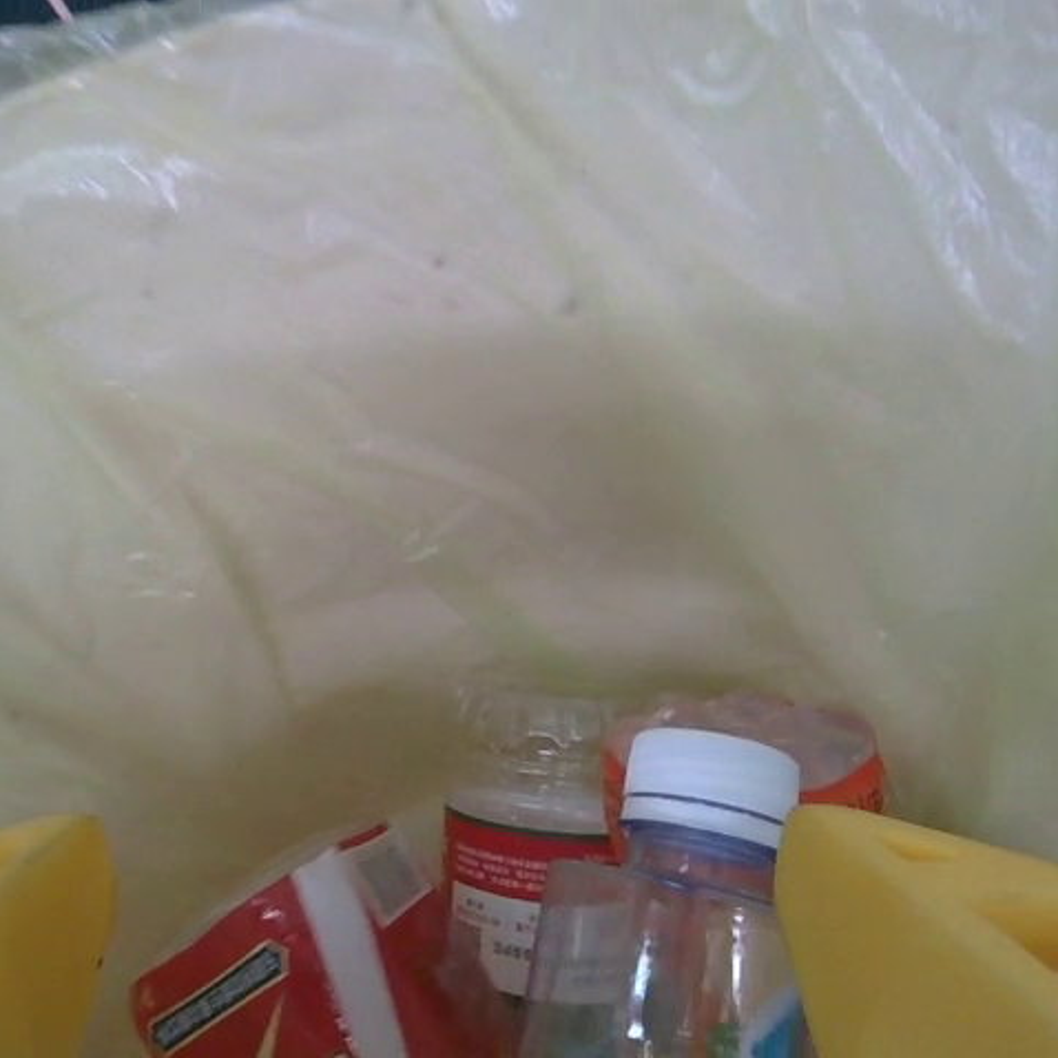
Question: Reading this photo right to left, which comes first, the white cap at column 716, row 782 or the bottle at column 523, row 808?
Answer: The white cap.

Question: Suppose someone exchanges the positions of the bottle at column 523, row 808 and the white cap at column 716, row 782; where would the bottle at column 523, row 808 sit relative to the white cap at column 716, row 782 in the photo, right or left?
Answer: Right.

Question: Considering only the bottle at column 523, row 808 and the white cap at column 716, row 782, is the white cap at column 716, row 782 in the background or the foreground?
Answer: The foreground.

